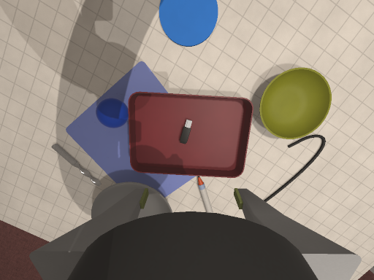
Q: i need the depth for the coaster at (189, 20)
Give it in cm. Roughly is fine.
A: 28
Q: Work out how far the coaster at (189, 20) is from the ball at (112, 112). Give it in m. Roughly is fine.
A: 0.21
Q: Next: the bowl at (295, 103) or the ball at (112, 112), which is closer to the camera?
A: ball
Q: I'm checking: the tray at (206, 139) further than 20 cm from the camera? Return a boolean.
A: true
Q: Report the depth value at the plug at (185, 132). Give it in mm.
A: 314
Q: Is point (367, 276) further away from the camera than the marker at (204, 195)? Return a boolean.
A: true
